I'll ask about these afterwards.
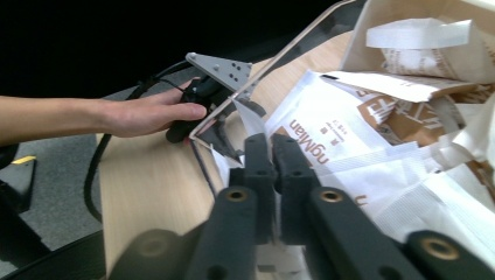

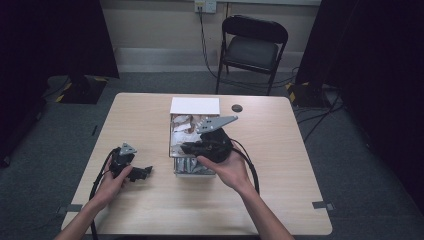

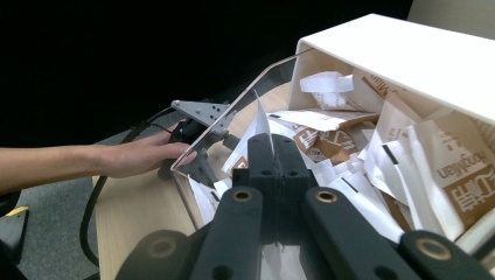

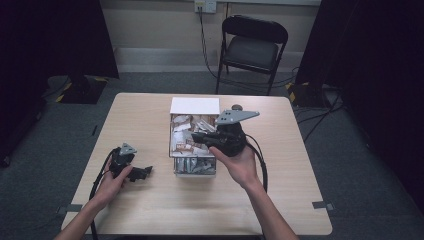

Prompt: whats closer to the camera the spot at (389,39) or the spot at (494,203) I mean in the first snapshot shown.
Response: the spot at (494,203)

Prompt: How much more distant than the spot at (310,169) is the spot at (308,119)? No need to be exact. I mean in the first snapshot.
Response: 4 centimetres

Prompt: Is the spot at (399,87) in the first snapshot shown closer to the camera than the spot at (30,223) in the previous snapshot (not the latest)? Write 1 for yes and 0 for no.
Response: 1

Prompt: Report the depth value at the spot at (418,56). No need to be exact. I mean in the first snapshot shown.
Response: 11 centimetres

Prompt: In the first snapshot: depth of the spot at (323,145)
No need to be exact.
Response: 12 centimetres

